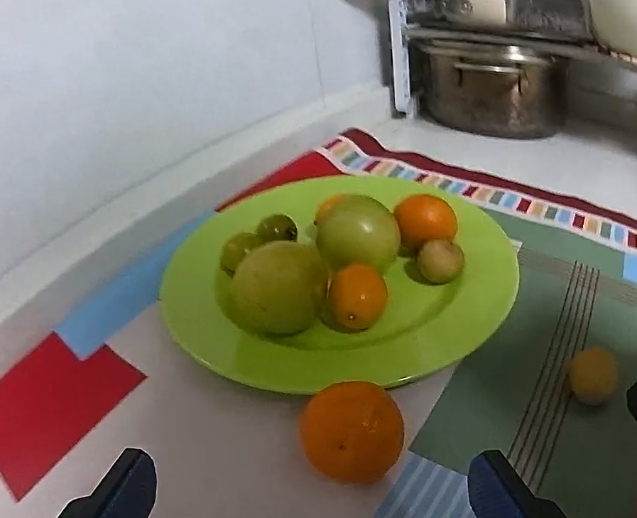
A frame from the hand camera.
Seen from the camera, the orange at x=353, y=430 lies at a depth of 14.8 centimetres.
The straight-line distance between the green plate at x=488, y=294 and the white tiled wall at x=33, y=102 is 29.8 centimetres.
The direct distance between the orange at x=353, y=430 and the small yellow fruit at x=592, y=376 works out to 11.5 centimetres.
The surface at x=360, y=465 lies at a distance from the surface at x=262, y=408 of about 6.8 centimetres.
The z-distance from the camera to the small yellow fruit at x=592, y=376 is 16.5 centimetres.
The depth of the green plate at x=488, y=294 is 22.6 centimetres.
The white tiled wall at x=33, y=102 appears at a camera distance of 22.3 centimetres.
